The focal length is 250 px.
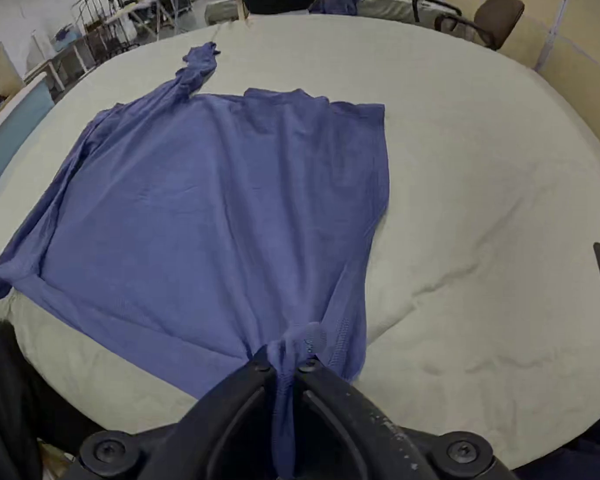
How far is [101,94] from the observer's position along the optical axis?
0.483m

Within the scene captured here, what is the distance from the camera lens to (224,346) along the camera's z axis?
0.552ft

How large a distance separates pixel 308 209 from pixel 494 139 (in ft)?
1.082

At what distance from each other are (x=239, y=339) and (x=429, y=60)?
0.658 metres

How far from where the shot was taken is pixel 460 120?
30.6 cm

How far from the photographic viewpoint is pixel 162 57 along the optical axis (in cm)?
54.8

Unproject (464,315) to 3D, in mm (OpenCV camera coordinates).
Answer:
(143, 64, 178)

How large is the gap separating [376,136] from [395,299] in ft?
0.652

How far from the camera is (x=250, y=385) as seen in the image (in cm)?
7.4

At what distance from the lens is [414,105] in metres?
0.322

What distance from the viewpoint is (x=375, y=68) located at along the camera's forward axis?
0.388 meters

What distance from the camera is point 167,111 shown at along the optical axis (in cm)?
33.8

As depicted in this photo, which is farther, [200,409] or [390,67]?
[390,67]

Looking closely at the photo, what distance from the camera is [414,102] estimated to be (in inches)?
12.83

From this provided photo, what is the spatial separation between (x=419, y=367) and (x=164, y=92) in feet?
1.864

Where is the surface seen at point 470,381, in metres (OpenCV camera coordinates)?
(0.141, 0.115, 0.150)

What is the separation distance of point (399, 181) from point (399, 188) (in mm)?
11

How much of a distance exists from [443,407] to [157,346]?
23.5 centimetres

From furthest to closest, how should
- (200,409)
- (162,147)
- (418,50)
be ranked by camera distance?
(418,50) → (162,147) → (200,409)

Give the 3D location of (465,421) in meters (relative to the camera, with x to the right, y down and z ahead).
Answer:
(0.134, 0.145, 0.134)

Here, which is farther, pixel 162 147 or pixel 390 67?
pixel 390 67

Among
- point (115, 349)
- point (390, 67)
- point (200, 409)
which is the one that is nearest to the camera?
point (200, 409)
